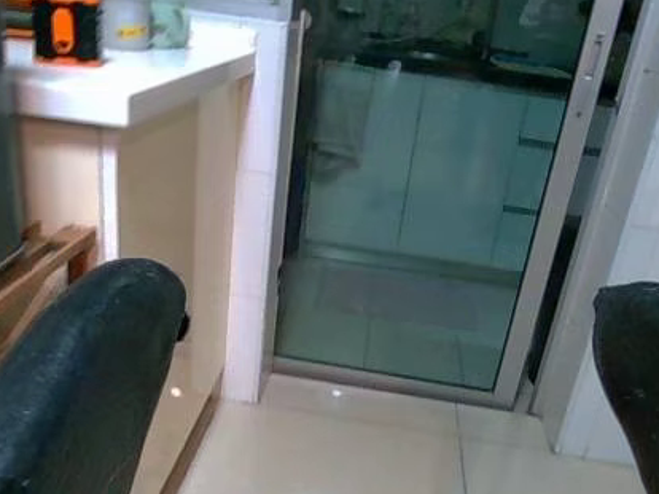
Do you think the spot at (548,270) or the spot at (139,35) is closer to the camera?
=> spot at (139,35)
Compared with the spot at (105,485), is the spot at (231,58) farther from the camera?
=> yes
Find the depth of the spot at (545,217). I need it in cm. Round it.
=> 132
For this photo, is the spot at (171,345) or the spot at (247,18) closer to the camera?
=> spot at (171,345)
